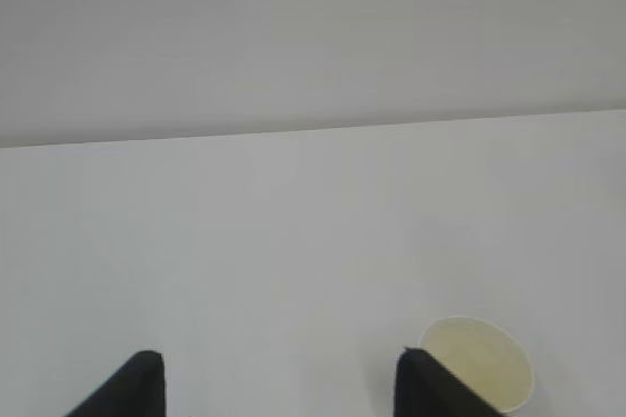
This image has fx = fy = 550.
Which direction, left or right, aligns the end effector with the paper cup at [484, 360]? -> Right
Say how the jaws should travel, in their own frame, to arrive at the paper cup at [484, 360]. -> Right: 0.145 m, down: 0.139 m, forward: 0.229 m
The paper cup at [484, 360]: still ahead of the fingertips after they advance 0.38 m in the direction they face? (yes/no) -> No
